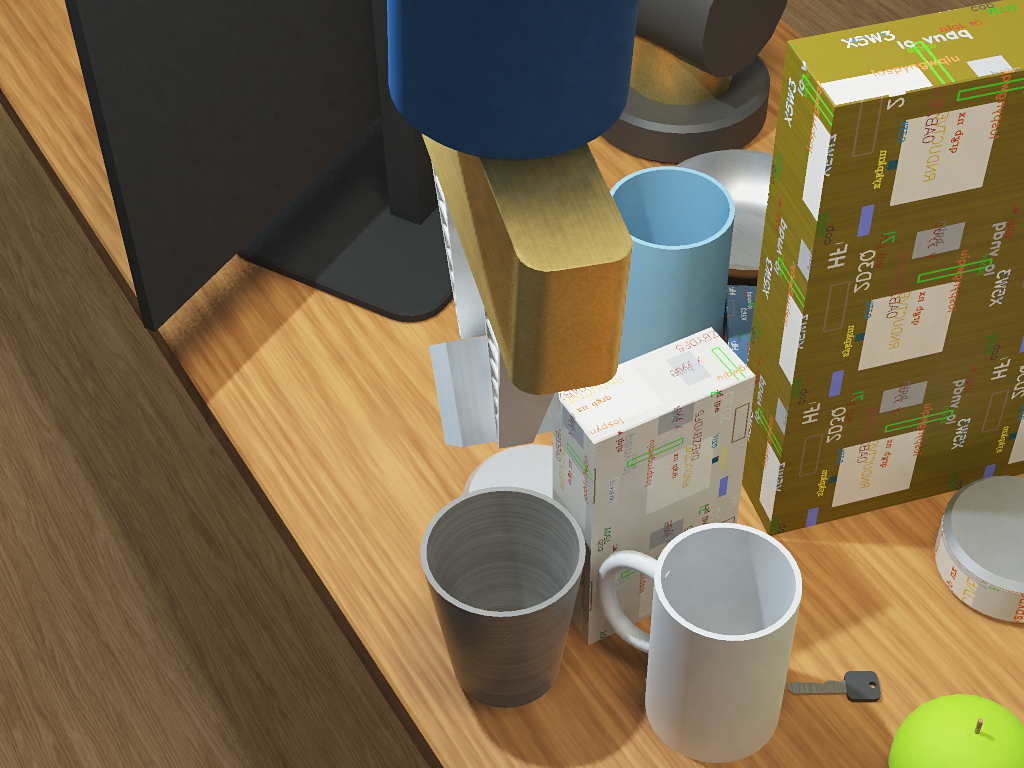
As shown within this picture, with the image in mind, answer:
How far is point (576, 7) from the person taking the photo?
393mm

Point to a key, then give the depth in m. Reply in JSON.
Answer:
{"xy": [846, 687], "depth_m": 0.893}

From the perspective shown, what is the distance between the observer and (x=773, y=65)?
1297 mm

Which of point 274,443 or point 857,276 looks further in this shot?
point 274,443

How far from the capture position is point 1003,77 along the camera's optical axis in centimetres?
76.4

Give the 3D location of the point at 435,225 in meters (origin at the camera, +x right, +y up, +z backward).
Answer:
(-0.053, 0.111, -1.154)

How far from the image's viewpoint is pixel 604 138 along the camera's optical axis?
48.39 inches

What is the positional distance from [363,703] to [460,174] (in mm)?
1610

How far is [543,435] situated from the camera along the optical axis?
102.8cm

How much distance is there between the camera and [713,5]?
1110 millimetres

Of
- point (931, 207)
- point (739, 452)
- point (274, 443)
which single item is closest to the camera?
point (931, 207)

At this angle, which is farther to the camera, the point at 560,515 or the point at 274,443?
the point at 274,443

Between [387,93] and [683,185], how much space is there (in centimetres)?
20.6

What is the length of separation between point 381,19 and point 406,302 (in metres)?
0.18

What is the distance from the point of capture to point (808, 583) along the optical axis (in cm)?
94.6

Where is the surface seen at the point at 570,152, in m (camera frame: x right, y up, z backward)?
(0.015, 0.060, -0.430)

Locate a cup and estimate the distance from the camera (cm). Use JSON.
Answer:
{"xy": [504, 573], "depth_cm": 90.5}

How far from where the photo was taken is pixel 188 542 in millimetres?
2170

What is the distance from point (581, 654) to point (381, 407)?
225 mm
